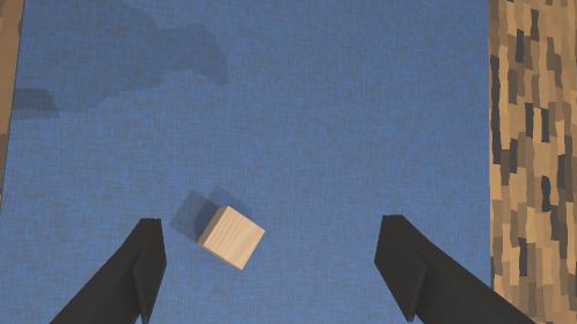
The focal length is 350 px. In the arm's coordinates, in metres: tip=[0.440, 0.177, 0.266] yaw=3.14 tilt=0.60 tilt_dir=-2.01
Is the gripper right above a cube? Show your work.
Cube: at (231, 236)
Going straight down, the gripper lands at: (191, 233)
Gap right in the picture: about 0.032 m
Gap up in the picture: about -0.003 m
Picture right, in the arm's axes = (cos(yaw), sin(yaw)) = (cos(3.14), sin(3.14)) = (-1.000, 0.002)
Picture up, in the arm's axes = (-sin(yaw), cos(yaw)) = (-0.002, -1.000)
Move = gap right * picture right + gap up * picture up = 0.032 * (-1.000, 0.002) + (-0.003) * (-0.002, -1.000) = (-0.032, 0.003) m
Goal = tip + move = (0.440, 0.177) + (-0.032, 0.003) = (0.408, 0.180) m
Length of the move = sqrt((-0.032)^2 + 0.003^2) = 0.032 m
Lined up (within 0.02 m)? 0.032 >= 0.02, so no
